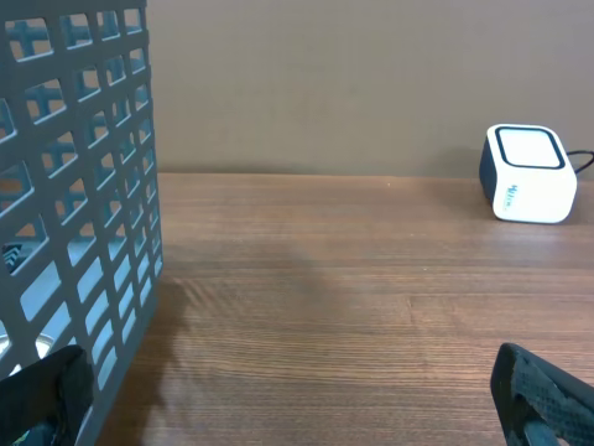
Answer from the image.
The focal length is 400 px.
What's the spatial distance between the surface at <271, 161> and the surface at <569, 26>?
44.4cm
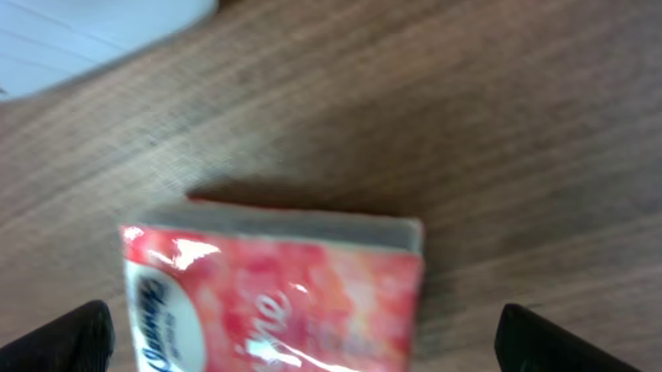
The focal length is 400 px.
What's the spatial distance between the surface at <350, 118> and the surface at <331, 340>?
5.7cm
